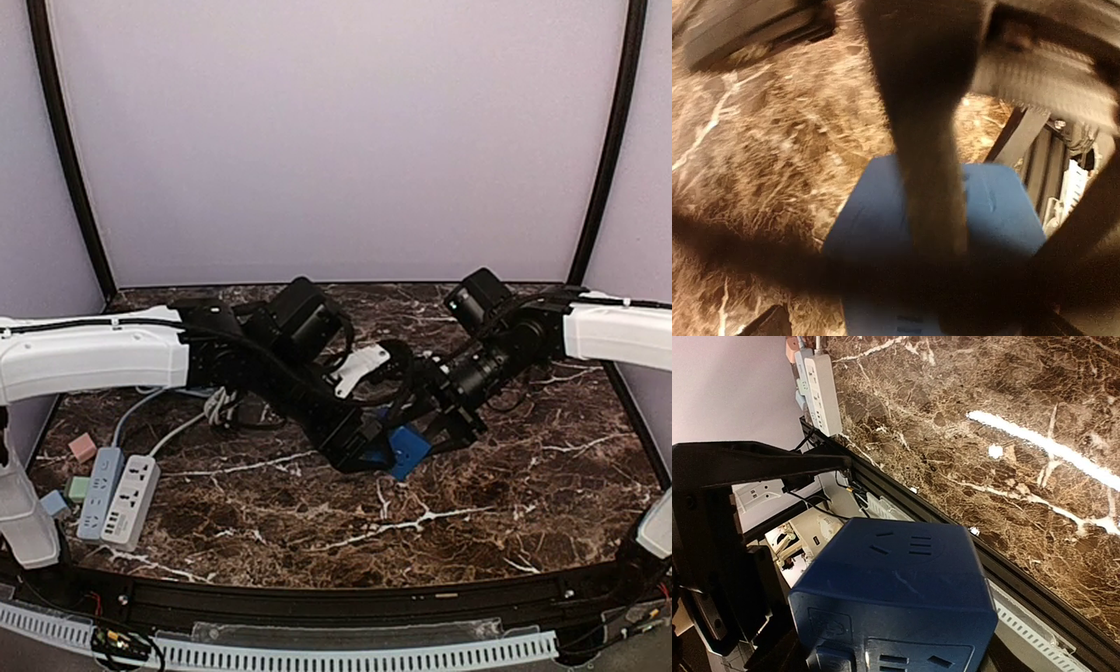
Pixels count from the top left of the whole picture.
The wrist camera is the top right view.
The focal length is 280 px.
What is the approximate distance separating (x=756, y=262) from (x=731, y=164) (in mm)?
93

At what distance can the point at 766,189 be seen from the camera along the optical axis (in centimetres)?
23.7

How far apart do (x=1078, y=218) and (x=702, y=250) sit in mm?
275

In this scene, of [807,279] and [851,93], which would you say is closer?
[807,279]

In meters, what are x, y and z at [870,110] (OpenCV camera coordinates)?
(-0.027, -0.060, 0.283)

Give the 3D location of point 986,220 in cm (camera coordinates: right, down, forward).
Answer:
(2.8, 1.6, 8.3)

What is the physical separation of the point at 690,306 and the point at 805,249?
0.437 feet

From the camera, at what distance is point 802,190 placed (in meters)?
0.246

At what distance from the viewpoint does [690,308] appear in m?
0.187

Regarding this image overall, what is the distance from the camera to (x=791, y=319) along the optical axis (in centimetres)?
21.3

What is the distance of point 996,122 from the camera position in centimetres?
32.3

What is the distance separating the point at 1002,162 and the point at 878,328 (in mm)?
86

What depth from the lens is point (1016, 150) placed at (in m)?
0.117

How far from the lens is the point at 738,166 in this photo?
23.4cm

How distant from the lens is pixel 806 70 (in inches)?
10.87

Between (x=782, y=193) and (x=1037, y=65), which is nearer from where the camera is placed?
(x=1037, y=65)

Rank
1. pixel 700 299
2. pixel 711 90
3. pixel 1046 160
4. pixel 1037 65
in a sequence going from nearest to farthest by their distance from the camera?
pixel 1037 65
pixel 700 299
pixel 711 90
pixel 1046 160

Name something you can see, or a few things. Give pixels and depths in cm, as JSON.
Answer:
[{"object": "cube", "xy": [991, 215], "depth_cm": 8.5}]
